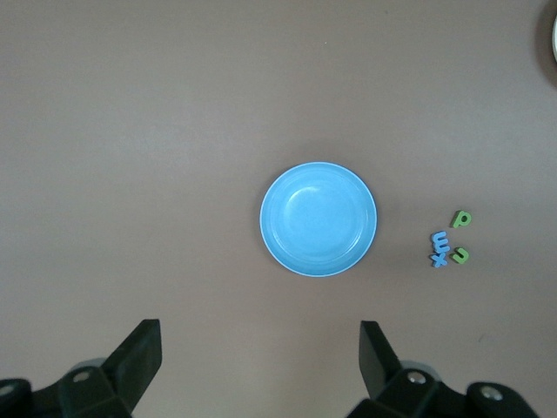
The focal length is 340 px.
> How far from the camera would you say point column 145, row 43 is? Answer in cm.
57.5
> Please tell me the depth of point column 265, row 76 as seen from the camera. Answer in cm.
57.6
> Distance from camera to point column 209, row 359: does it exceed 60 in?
no
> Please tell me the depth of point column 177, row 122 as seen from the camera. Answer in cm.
59.1
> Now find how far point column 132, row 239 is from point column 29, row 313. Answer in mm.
261
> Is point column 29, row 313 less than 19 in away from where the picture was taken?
no
